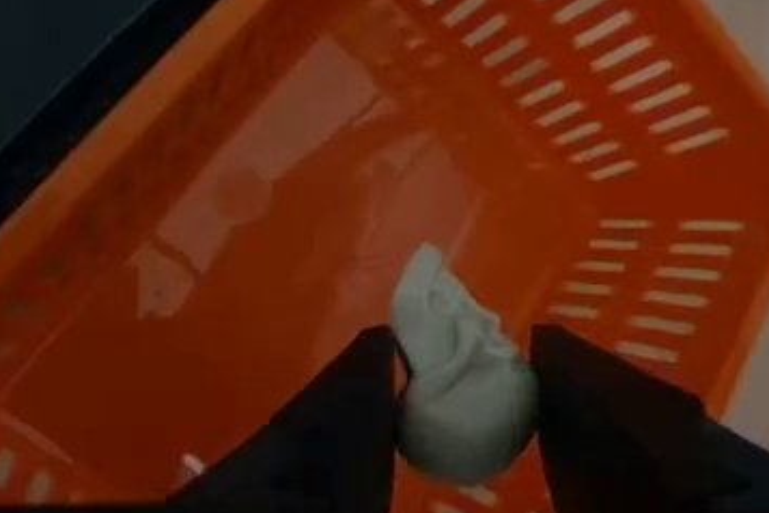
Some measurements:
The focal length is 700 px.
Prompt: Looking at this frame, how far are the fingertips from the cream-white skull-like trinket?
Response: 0.017 m.

